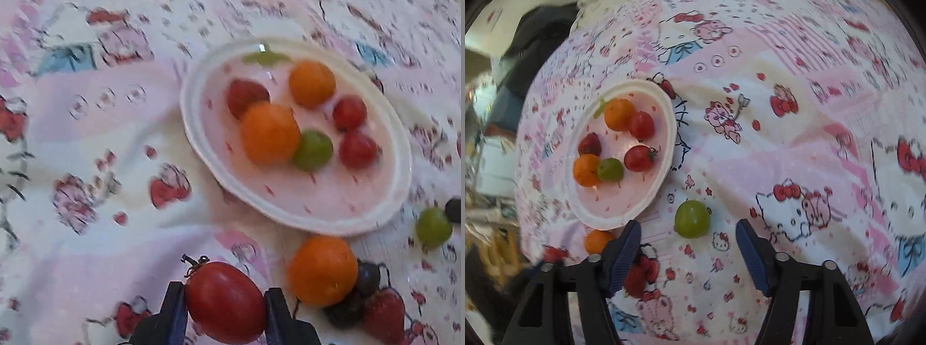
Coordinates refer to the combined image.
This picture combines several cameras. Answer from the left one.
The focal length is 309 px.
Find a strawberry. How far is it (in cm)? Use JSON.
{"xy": [384, 316], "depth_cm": 16.5}
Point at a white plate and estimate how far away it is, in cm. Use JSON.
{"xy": [392, 206], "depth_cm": 20.6}
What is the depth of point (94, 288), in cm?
15.3
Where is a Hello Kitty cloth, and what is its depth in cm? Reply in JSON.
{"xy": [21, 195], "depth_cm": 17.5}
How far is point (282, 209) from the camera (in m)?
0.193
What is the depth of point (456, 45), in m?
0.372
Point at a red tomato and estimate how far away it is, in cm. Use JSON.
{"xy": [226, 308], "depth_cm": 10.4}
